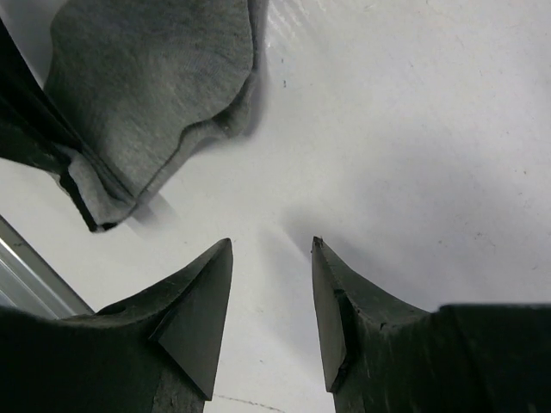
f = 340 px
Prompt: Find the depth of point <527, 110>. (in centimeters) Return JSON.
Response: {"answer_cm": 13.7}

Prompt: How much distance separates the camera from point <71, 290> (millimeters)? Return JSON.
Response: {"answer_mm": 251}

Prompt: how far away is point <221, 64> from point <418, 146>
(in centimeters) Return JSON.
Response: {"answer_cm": 10.0}

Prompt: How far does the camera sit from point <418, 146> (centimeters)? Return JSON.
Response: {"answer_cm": 15.3}

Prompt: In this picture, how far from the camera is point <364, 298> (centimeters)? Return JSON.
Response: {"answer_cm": 8.3}

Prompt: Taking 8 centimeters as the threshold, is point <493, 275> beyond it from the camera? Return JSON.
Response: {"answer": true}

